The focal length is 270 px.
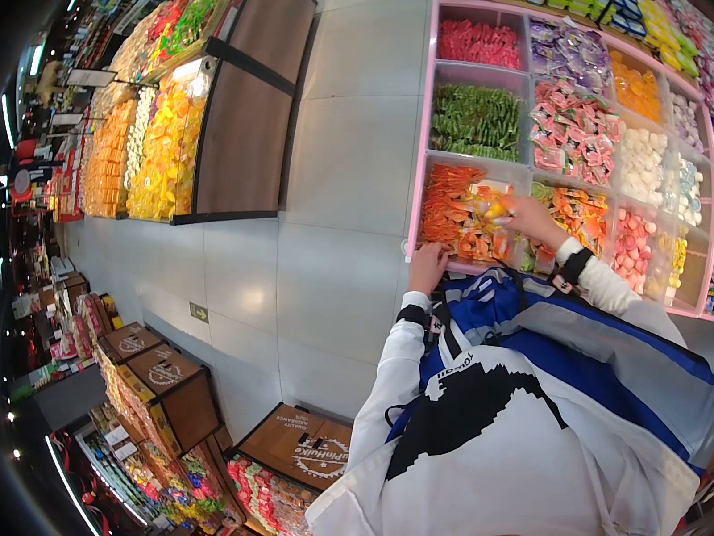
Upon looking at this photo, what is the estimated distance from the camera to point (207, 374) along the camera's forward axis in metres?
2.251

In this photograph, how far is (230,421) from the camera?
2288 millimetres

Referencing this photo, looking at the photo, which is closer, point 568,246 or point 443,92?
point 568,246

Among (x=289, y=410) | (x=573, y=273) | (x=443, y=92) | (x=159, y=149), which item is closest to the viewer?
(x=573, y=273)

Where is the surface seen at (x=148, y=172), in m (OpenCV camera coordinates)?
(-1.100, -0.485, 1.054)

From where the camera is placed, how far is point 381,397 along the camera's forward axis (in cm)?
38.1

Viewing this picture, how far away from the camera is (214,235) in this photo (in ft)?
6.334

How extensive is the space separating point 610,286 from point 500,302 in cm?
18.8

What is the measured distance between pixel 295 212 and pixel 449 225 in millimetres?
1164

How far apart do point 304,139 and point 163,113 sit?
0.872 m

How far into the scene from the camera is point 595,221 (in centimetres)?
45.5

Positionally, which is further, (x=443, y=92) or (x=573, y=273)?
(x=443, y=92)

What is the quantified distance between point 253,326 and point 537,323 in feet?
6.403

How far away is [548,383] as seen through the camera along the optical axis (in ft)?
0.509

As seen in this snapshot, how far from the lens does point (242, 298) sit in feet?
6.198

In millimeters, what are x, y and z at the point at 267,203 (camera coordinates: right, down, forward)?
(-509, -359, 1462)

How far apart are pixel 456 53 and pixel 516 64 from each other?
174 mm

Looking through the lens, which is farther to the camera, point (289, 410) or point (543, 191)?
point (289, 410)

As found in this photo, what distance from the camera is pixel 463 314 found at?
41.9 centimetres

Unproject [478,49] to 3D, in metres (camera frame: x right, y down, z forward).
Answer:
(0.323, -0.617, 0.529)

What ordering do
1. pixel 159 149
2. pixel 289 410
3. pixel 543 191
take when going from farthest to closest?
pixel 289 410, pixel 159 149, pixel 543 191

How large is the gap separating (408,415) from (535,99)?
694 millimetres

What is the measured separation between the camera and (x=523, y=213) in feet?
1.420
